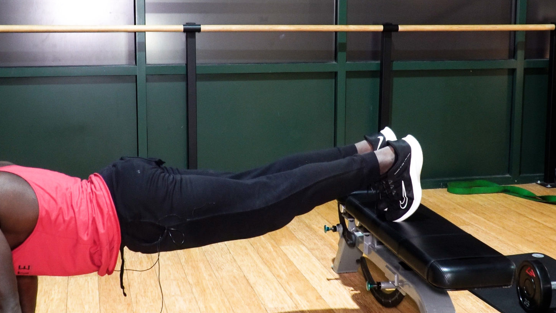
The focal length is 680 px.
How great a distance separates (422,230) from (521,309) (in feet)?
1.88

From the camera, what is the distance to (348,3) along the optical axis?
3.95 m

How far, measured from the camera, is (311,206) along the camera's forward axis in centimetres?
194

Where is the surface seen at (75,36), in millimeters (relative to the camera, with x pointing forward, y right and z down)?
(3621, -1097, -651)

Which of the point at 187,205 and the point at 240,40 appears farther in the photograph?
the point at 240,40

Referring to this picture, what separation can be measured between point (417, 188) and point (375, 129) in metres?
2.03

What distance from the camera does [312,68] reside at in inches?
154

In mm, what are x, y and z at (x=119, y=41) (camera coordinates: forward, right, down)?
(3678, -874, -635)

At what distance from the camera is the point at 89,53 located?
3.65 m

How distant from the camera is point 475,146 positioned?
168 inches

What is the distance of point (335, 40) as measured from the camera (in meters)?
3.98

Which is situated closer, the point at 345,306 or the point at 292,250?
the point at 345,306

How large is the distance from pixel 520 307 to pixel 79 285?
163cm

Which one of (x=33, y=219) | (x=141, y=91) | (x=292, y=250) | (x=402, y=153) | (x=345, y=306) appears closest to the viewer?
(x=33, y=219)

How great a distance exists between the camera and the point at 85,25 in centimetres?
355

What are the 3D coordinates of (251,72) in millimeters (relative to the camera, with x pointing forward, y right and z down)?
(3821, -152, -475)

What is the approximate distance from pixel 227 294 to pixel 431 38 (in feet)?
7.46

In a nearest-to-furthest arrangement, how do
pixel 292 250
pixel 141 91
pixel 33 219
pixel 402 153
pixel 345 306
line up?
pixel 33 219
pixel 402 153
pixel 345 306
pixel 292 250
pixel 141 91

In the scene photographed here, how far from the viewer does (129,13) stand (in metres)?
3.69

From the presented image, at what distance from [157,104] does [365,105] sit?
1237 millimetres

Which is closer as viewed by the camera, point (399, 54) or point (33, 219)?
point (33, 219)

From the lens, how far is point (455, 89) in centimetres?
416

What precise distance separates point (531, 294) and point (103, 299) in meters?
1.50
